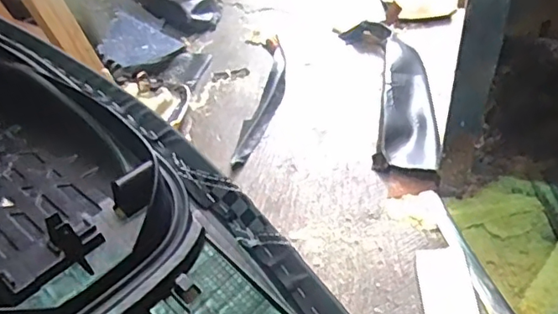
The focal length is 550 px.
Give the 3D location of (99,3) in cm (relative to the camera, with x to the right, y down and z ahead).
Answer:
(-42.4, -36.2, 131.1)

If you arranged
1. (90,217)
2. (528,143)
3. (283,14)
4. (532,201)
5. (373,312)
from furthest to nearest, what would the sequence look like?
(283,14), (528,143), (532,201), (373,312), (90,217)

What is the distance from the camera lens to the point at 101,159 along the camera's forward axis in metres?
0.478

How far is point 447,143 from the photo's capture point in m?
0.826

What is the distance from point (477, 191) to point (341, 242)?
0.813 feet

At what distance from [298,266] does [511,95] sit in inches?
32.27

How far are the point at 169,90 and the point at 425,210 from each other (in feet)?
1.746

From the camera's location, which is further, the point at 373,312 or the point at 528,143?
the point at 528,143

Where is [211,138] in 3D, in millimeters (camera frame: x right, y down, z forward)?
(-127, -34, 1051)

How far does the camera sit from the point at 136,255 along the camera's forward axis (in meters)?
0.446

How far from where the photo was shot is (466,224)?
88.4 centimetres

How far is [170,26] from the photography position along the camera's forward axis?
128.7 cm

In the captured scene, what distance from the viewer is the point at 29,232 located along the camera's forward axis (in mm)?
423

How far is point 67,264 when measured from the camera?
40.3 centimetres

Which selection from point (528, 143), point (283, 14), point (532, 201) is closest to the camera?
point (532, 201)

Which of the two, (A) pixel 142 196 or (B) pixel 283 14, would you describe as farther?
(B) pixel 283 14

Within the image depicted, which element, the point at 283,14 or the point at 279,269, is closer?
the point at 279,269

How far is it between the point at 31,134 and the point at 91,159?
76 millimetres

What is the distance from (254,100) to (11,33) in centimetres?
61.5

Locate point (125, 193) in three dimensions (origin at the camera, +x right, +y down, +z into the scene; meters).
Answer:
(-0.124, 0.029, 0.446)

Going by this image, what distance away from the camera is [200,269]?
1.429 feet

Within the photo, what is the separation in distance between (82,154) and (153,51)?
0.769 metres

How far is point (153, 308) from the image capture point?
0.416m
